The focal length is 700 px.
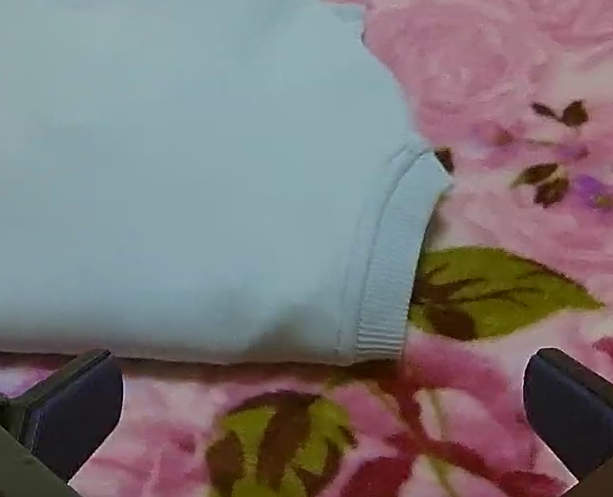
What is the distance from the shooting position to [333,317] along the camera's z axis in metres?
0.241

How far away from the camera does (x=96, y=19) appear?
0.349 meters

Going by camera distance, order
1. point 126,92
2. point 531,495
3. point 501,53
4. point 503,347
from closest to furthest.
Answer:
point 531,495
point 503,347
point 126,92
point 501,53

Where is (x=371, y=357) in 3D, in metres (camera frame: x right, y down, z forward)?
(0.022, 0.038, 0.244)

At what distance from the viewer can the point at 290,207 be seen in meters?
0.265

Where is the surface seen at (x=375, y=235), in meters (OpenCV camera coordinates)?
(0.024, -0.004, 0.255)

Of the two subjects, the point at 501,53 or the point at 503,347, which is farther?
the point at 501,53

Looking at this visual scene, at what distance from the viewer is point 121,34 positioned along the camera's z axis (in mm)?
339

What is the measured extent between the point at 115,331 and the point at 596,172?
220mm

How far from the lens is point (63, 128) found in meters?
0.298

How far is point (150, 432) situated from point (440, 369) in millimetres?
104

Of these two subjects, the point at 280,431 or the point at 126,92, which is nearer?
the point at 280,431

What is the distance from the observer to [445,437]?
0.232m

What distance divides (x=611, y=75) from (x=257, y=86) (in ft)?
0.641

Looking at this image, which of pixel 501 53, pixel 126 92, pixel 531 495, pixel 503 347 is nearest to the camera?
pixel 531 495

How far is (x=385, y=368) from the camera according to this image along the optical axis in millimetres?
252

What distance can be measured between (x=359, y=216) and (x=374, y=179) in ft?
0.063

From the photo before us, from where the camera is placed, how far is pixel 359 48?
32.4 cm

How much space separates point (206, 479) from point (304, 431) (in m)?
0.037

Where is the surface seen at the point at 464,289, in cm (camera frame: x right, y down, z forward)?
(6.1, 1.6, 27.3)

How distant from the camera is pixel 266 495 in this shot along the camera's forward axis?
22.5 cm

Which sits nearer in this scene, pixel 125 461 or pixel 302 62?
pixel 125 461

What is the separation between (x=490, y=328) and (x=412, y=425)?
0.165ft
